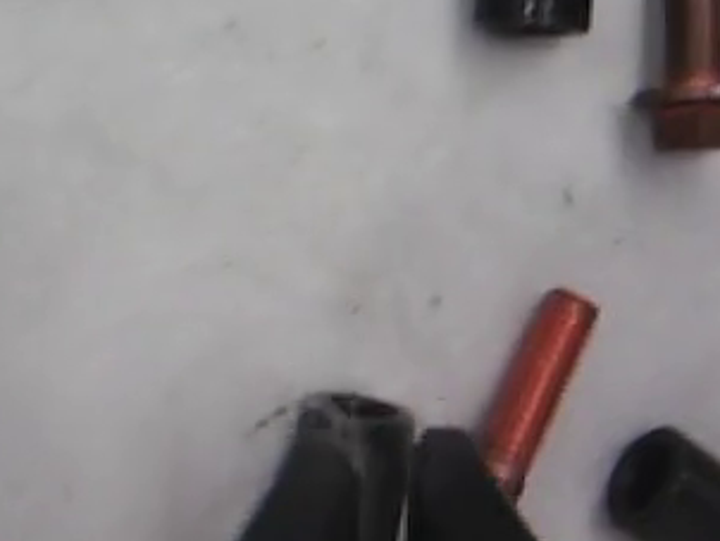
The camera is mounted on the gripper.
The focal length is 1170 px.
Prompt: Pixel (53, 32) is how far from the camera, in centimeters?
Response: 17 cm

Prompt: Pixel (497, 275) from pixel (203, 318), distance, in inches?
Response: 2 in

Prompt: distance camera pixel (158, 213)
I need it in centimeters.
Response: 18 cm

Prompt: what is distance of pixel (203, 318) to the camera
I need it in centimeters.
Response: 18 cm

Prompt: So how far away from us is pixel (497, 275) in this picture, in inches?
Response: 8 in

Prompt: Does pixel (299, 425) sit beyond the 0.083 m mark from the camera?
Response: yes

